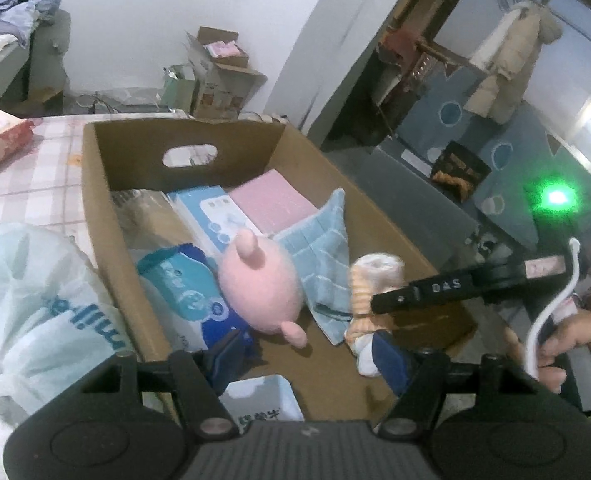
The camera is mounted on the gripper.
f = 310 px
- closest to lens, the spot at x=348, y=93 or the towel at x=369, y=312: the towel at x=369, y=312
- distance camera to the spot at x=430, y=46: 2.06 m
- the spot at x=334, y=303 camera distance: 0.33 m
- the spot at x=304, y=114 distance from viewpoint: 1.69 m
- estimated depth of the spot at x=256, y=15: 1.50 m
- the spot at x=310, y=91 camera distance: 1.58 m
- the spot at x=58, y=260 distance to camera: 0.16 m
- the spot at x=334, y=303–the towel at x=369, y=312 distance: 0.05 m
